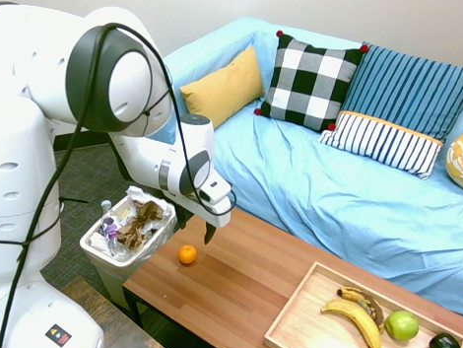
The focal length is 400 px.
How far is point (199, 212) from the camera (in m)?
0.981
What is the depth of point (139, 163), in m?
0.803
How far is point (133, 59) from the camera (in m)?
0.398
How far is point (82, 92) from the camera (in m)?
0.385
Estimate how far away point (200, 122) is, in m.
0.819
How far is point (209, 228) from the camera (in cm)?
100.5
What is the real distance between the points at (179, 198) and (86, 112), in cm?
62.0
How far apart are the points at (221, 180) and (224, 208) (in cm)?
6.5
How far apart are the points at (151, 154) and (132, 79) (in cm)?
41.4
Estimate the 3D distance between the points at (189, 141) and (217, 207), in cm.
17.9
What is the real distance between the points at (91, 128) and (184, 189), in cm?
40.3
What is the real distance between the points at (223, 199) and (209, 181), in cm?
5.3
